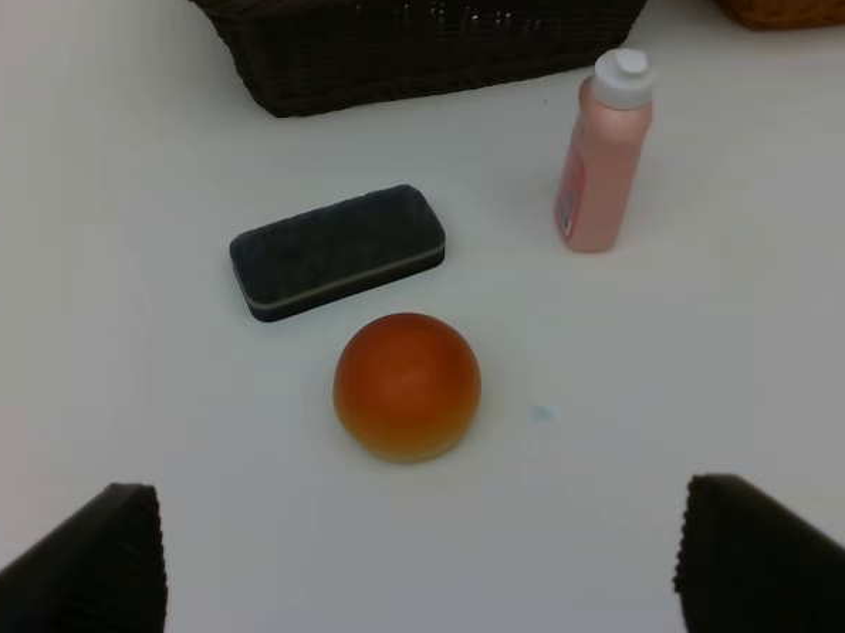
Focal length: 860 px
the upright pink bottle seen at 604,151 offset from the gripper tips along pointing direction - 31.0 centimetres
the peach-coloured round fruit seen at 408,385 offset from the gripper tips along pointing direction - 22.9 centimetres
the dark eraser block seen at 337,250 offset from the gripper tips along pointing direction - 32.9 centimetres
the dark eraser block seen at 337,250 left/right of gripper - left
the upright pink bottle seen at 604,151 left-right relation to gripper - right
